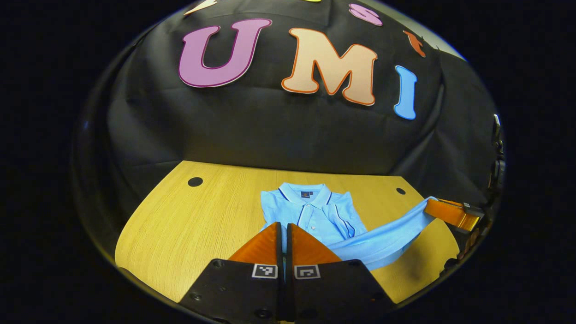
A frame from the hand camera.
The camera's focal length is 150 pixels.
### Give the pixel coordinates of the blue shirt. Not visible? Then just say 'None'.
x=314, y=214

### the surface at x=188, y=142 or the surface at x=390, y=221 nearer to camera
The surface at x=390, y=221.

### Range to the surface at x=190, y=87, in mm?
Approximately 331mm.

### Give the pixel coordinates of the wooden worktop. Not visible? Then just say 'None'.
x=199, y=221

